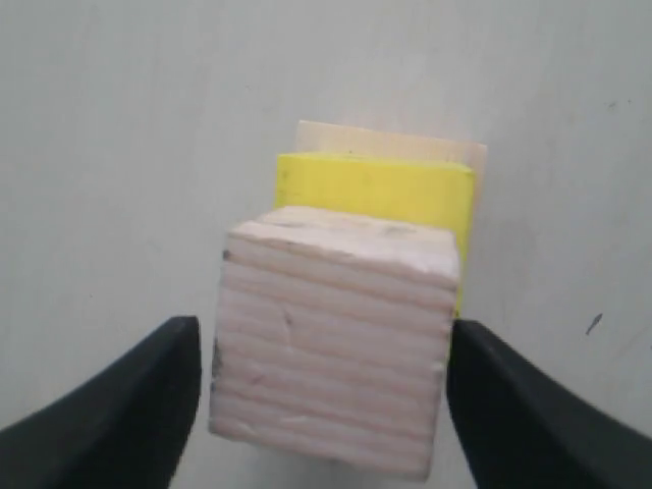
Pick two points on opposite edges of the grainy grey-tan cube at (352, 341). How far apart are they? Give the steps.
Physical span ≈ 4.7 cm
Endpoints: (215, 320), (447, 357)
Span in the image = √((447 − 215)² + (357 − 320)²) = 235 px
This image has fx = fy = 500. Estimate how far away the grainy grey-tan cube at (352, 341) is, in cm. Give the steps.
Depth = focal length × physical span / span in the image = 500 × 4.7 / 235 = 10.0 cm
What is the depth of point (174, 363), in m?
0.10
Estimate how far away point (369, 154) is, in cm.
20.8
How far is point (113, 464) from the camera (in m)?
0.07
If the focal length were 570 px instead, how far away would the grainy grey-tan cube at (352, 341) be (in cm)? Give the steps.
Depth = focal length × physical span / span in the image = 570 × 4.7 / 235 = 11.4 cm
